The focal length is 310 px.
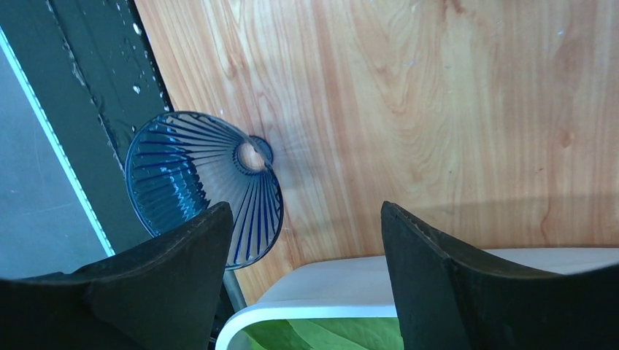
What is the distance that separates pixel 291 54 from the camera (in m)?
0.210

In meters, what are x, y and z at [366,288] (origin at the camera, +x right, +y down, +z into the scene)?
(0.037, 0.070, 0.190)

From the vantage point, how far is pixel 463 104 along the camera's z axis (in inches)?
7.76

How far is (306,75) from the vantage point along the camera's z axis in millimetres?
213

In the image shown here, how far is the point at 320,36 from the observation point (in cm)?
20.2

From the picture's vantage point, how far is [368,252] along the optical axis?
0.251 m

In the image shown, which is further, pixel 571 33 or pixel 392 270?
pixel 571 33

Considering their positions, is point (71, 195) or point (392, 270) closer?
point (392, 270)

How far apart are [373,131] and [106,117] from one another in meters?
0.215

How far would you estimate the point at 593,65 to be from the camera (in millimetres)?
175

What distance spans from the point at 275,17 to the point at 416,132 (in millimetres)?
120

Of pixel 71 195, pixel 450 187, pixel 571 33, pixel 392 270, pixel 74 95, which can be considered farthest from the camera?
pixel 71 195

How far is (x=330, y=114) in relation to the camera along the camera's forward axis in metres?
0.218

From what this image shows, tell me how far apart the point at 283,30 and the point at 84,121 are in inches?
7.38

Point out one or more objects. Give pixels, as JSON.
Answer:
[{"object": "dripper", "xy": [191, 187]}]

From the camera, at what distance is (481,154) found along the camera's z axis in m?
0.205

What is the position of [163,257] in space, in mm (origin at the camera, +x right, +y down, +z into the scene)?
(-38, 23, 83)

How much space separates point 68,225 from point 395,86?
33.5 centimetres
